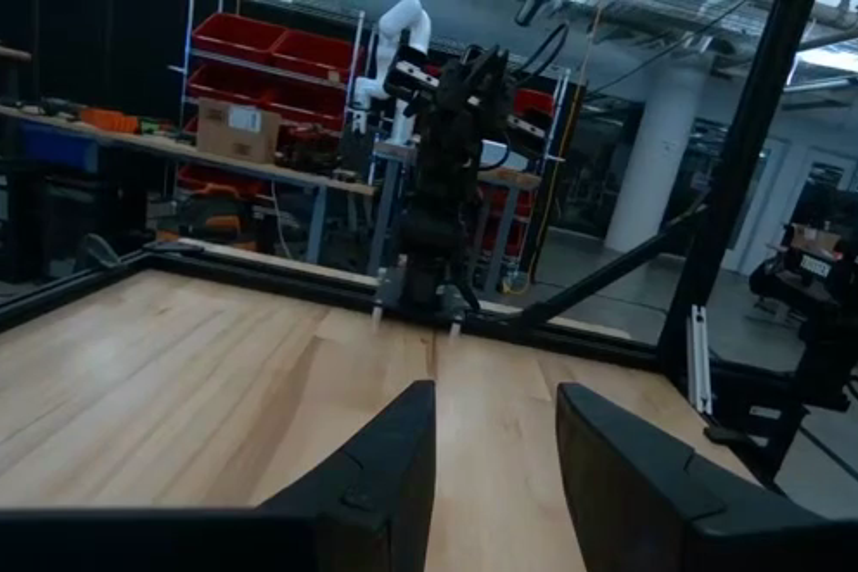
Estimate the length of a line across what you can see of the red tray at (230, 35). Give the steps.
Actual span ≈ 50.8 cm
Opposite edges: (197, 27), (271, 45)
Span in pixels = √((271 - 197)² + (45 - 27)²) = 76 px
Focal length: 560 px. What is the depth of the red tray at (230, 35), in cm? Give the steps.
Distance from the camera = focal length × actual span / span in pixels = 560 × 50.8 / 76 = 374.3 cm
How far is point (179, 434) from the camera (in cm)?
41.4
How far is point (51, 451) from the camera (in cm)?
36.5
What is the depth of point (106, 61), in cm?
385.0
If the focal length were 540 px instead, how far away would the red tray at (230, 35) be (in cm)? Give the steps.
Distance from the camera = focal length × actual span / span in pixels = 540 × 50.8 / 76 = 360.9 cm
